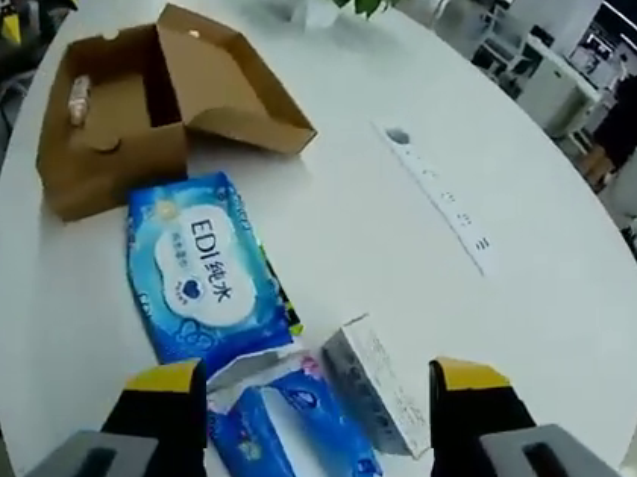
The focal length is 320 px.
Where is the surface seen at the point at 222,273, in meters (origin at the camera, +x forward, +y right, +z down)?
(0.252, -0.078, 0.029)

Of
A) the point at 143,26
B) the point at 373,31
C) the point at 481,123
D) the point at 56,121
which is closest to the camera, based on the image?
the point at 56,121

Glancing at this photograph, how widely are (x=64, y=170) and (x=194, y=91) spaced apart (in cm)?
17.0

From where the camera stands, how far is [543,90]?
2109mm

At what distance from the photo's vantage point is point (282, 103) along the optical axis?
400 millimetres

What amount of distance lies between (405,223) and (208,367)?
0.277m

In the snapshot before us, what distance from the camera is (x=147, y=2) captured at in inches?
24.99

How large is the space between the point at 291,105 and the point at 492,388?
1.278ft

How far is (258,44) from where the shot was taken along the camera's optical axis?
0.560m

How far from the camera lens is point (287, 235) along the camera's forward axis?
0.333 meters

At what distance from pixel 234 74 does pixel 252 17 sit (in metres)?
0.361

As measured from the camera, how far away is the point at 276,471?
6.37 inches

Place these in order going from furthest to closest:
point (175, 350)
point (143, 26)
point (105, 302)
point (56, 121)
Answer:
point (143, 26) > point (56, 121) > point (105, 302) > point (175, 350)

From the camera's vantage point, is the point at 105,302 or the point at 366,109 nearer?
the point at 105,302

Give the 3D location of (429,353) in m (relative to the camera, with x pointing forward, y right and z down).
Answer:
(0.295, 0.112, 0.117)

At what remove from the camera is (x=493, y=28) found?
91.62 inches

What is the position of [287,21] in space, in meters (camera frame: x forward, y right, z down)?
(0.666, -0.078, -0.543)

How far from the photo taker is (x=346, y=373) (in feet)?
0.781

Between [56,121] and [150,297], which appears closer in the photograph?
[150,297]

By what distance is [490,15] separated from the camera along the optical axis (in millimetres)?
2287

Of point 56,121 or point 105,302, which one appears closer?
point 105,302

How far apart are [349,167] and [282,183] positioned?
0.097 meters

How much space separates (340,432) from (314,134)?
30.9 cm
